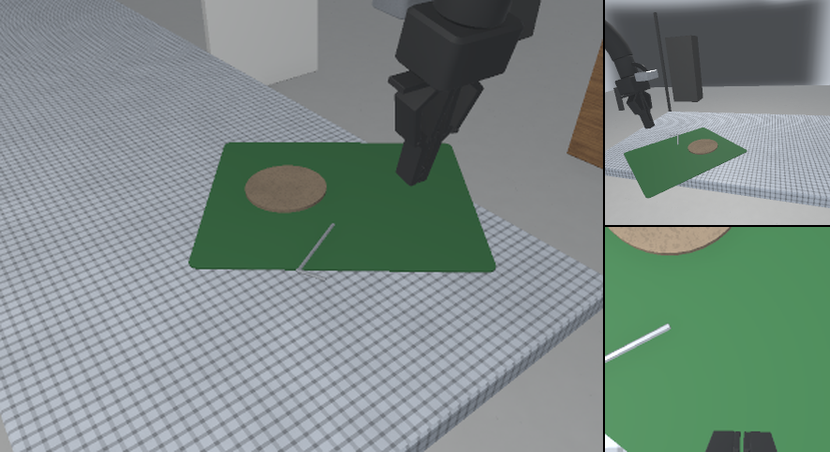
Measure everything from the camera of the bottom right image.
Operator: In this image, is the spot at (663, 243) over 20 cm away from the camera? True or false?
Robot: True.
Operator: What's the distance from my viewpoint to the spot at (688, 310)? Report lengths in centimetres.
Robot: It's 23.3 cm away.
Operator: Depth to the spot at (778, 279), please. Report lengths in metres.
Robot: Somewhere near 0.232 m.
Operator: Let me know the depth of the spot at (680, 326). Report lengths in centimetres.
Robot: I'd estimate 23.3 cm.
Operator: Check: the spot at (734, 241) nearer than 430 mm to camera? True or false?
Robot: True.
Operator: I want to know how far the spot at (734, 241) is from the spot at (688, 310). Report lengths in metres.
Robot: They're about 0.049 m apart.
